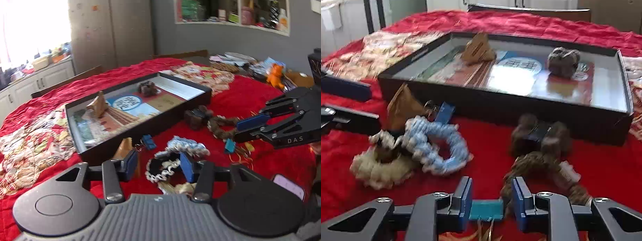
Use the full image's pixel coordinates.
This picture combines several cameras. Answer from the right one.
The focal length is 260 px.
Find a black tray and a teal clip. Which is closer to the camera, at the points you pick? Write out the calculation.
Black tray: at (505, 109), depth ≈ 28.2 cm
Teal clip: at (486, 210), depth ≈ 19.1 cm
Comparison: 19.1 < 28.2
Closer to the camera: teal clip
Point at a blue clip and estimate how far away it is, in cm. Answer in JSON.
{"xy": [444, 111], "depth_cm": 30.1}
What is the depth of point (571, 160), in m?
0.242
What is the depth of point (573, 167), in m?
0.233
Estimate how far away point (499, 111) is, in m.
0.287
